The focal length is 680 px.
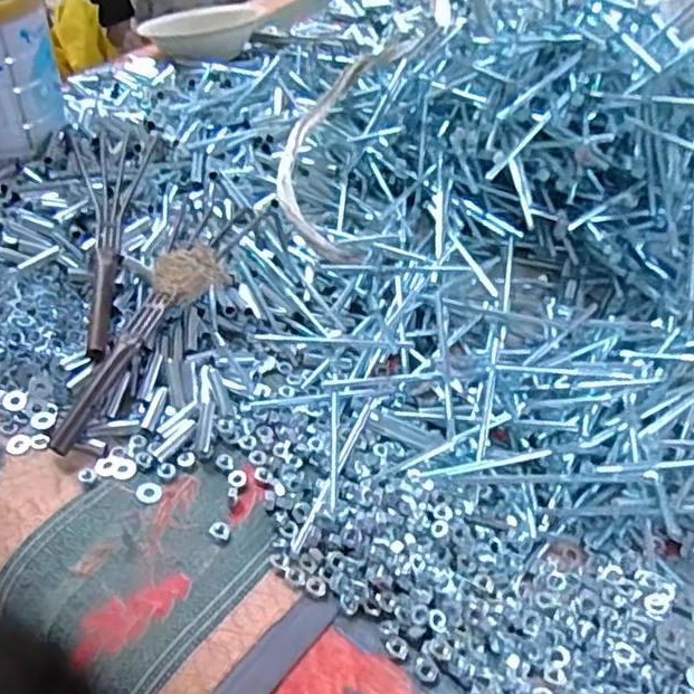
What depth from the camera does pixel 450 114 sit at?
2.501 ft

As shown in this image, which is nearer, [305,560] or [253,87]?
[305,560]

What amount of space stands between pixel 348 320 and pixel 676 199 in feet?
1.066

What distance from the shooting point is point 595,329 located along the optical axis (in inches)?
25.94

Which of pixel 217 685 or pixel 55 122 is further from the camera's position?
pixel 55 122

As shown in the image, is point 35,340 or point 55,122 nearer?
point 35,340

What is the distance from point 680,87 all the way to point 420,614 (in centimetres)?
55.8

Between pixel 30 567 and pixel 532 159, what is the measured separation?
579mm

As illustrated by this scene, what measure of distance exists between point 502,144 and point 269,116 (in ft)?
0.888

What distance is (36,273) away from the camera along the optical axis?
59.1 centimetres

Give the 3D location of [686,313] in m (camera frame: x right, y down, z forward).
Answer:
(0.302, -0.028, 0.683)

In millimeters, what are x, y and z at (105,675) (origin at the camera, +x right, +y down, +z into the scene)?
(-150, 204, 395)

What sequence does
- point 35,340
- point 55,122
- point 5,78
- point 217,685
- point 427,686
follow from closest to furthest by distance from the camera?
point 217,685, point 427,686, point 35,340, point 5,78, point 55,122

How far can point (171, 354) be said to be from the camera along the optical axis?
1.838ft

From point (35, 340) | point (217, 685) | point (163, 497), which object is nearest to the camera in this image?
point (217, 685)

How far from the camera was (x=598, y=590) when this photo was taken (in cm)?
49.7

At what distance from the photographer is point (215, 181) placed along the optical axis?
710mm

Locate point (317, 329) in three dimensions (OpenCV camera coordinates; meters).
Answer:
(-0.030, -0.015, 0.629)

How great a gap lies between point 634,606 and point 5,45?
70.5cm

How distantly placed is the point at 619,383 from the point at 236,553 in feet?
1.139

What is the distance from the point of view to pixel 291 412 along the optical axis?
561 millimetres

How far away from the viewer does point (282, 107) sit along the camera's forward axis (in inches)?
32.69

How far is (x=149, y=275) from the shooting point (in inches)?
23.67
